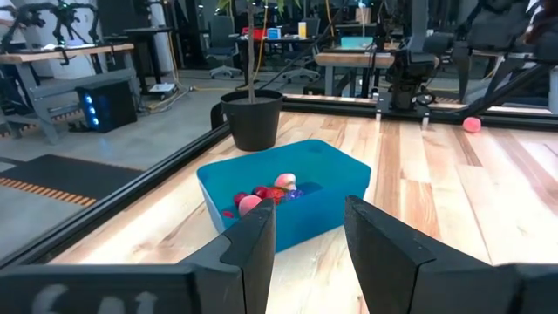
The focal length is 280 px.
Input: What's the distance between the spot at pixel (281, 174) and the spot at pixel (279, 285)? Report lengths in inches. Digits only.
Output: 6.7
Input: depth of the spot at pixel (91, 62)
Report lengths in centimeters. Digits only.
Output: 340.0
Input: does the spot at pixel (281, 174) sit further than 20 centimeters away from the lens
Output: Yes
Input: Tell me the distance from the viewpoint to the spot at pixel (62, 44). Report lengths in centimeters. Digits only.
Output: 296.3
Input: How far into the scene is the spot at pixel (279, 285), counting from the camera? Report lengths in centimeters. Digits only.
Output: 27.5
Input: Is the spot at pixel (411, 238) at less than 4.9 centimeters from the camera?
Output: No
